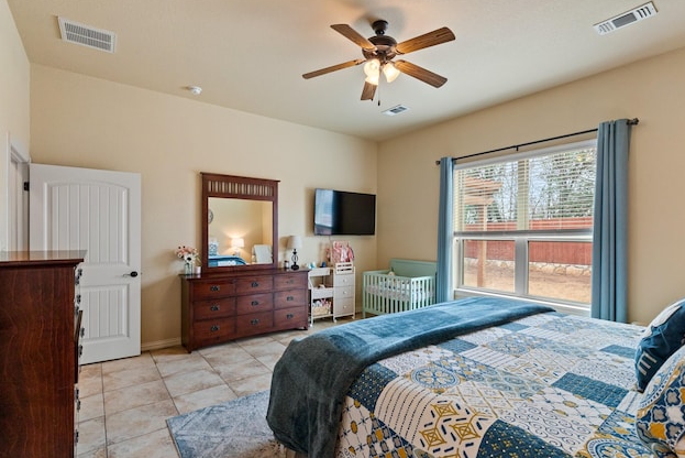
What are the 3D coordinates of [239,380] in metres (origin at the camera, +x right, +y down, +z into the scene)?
(-0.93, 1.37, 3.00)

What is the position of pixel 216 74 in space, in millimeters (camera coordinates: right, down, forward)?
(-1253, -1530, 3291)

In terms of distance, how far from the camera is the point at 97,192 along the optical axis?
3355mm

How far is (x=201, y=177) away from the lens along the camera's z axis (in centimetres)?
404

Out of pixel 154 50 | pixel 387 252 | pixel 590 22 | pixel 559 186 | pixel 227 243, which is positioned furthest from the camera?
pixel 387 252

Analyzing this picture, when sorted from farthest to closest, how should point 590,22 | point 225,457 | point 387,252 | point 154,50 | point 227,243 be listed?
1. point 387,252
2. point 227,243
3. point 154,50
4. point 590,22
5. point 225,457

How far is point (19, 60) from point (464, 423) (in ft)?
13.2

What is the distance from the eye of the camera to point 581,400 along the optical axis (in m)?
1.24

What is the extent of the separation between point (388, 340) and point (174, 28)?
9.00 ft

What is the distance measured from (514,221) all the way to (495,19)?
7.43ft

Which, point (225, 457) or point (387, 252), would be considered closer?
point (225, 457)

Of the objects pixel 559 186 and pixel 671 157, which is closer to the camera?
pixel 671 157

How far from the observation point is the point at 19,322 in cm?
134

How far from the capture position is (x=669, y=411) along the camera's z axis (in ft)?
2.84

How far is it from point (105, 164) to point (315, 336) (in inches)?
123

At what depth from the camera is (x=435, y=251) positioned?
15.4ft

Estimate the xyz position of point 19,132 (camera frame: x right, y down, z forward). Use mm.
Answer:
(-2677, -796, 2753)

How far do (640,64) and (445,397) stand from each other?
11.6 ft

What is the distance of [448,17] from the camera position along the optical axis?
93.6 inches

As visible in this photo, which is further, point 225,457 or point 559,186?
point 559,186

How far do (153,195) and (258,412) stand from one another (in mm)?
2652

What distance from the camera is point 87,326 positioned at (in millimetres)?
3299

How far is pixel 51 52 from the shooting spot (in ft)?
9.62
